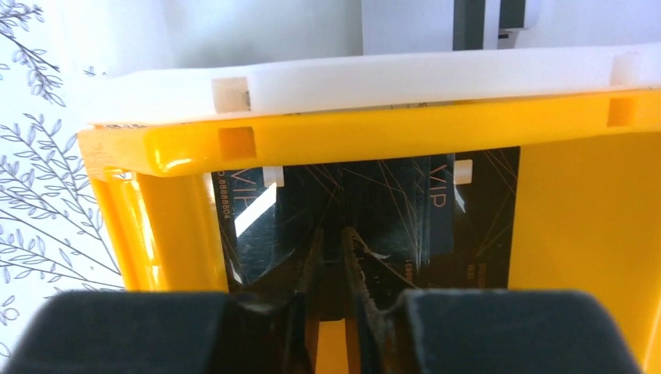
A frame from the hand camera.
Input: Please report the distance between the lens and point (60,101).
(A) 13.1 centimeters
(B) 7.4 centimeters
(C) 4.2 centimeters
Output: A
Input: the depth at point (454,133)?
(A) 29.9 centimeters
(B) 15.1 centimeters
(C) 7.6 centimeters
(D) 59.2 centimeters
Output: C
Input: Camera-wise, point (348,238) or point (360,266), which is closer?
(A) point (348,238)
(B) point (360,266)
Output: B
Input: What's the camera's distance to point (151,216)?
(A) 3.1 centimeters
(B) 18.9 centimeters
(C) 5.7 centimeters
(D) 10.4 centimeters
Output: D
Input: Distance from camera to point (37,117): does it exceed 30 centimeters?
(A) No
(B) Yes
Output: A
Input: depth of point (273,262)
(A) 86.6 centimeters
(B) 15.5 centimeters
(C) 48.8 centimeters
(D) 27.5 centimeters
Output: B
